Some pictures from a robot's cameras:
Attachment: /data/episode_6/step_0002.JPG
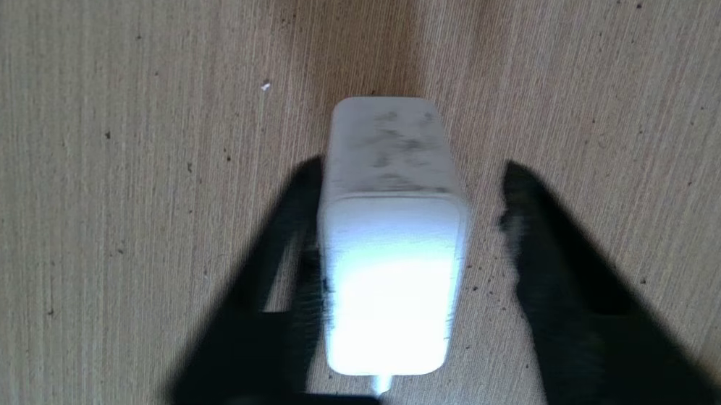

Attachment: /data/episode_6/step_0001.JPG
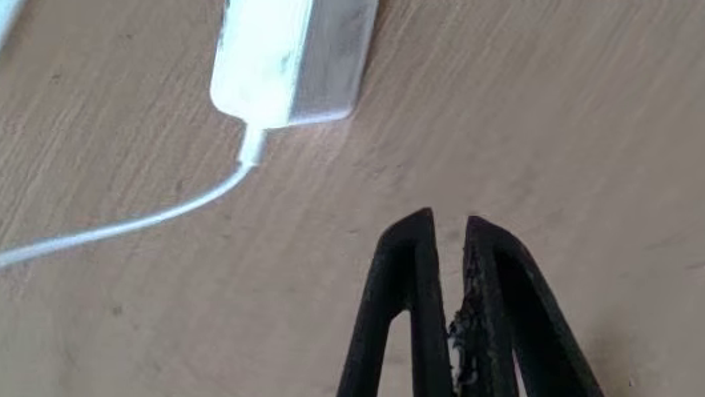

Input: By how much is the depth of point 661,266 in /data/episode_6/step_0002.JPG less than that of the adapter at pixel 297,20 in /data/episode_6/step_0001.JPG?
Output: 80 millimetres.
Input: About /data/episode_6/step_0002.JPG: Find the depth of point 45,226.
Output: 177 millimetres.
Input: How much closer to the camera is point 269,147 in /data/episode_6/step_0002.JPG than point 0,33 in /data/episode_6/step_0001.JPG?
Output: 205 millimetres.
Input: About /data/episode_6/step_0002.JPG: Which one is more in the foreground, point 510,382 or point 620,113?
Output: Point 620,113.
